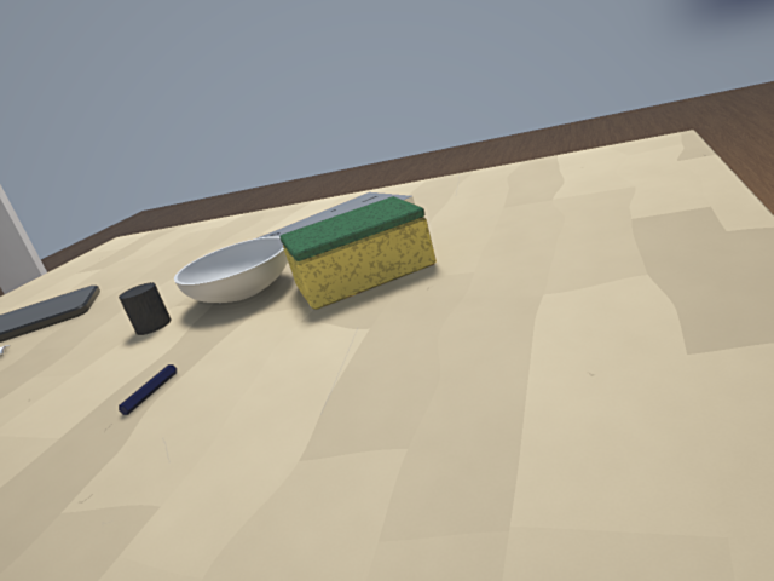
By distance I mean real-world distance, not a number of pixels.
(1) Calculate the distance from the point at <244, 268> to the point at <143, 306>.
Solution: 8.8 centimetres
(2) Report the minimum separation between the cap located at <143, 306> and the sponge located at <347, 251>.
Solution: 9.5 centimetres
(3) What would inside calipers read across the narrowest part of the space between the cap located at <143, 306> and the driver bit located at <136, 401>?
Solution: 8.1 centimetres
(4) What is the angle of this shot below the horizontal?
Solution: 22 degrees
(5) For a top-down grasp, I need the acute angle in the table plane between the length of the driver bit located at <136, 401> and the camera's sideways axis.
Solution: 69 degrees
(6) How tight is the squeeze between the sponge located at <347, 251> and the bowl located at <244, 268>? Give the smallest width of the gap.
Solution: 0.5 centimetres
